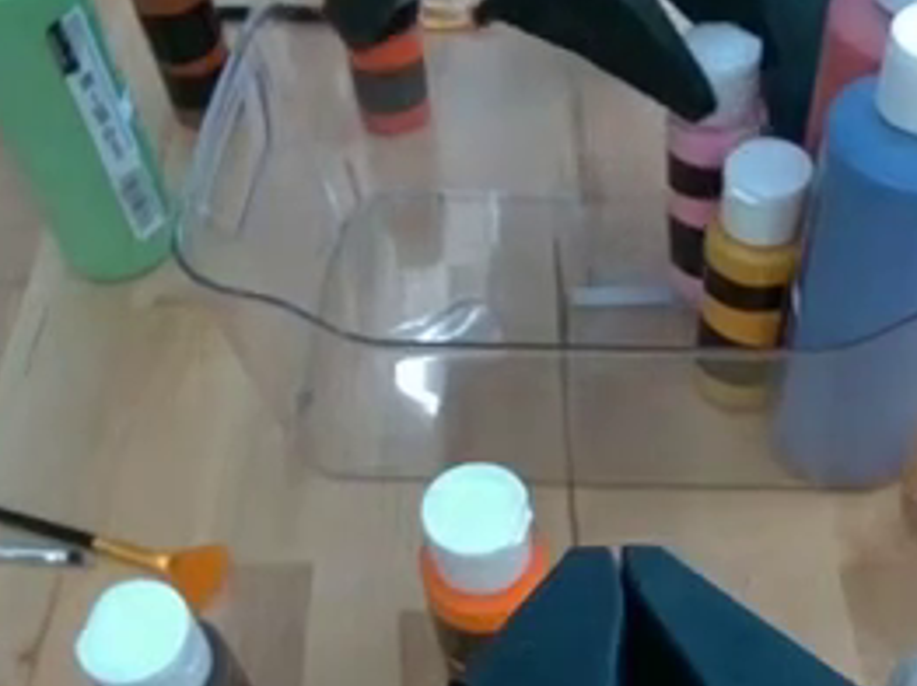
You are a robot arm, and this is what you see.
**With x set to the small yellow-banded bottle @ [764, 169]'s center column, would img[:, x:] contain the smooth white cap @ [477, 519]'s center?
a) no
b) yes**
a)

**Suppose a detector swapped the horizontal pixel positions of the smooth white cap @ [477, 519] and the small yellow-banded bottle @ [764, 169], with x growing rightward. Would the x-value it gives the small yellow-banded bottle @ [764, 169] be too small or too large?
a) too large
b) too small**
b)

